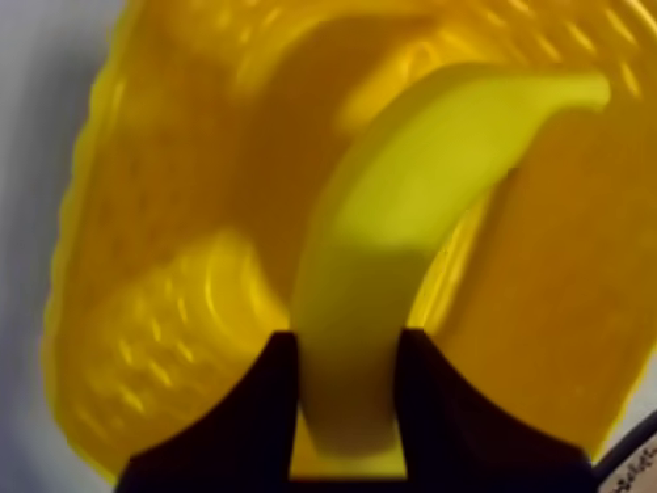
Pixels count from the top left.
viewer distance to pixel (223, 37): 20cm
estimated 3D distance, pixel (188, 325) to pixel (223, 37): 13cm
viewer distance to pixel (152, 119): 18cm
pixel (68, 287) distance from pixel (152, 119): 7cm
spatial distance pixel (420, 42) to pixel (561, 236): 11cm
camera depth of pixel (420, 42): 22cm
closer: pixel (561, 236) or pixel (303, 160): pixel (561, 236)
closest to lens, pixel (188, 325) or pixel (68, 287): pixel (68, 287)
